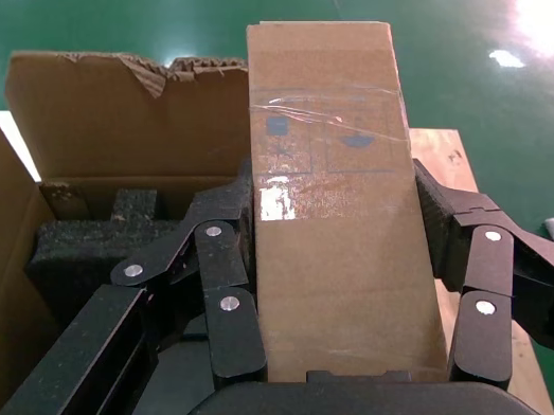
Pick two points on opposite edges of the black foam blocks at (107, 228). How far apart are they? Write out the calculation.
Physical size ≈ 13.7 cm
Edge pixels: (37, 290), (150, 191)
Apparent size = √((150 - 37)² + (290 - 191)²) = 150 px
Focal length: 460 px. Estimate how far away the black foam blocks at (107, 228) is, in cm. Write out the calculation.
Depth = focal length × physical size / apparent size = 460 × 13.7 / 150 = 42.0 cm
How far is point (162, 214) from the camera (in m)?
0.48
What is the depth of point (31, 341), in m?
0.42
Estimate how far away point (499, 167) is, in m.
1.56
